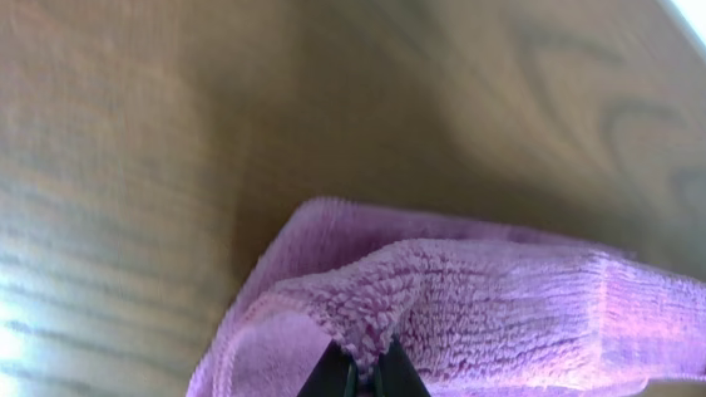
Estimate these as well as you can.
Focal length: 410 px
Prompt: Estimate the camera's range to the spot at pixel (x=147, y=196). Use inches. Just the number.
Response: 6.0

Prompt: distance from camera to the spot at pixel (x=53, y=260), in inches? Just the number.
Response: 5.5

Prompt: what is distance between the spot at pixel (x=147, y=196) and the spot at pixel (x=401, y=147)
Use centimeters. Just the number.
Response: 11.3

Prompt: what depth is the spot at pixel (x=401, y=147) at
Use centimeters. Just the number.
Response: 19.9

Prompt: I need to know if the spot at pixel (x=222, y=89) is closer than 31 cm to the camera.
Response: Yes

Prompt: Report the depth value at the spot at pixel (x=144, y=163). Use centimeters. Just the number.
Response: 15.0

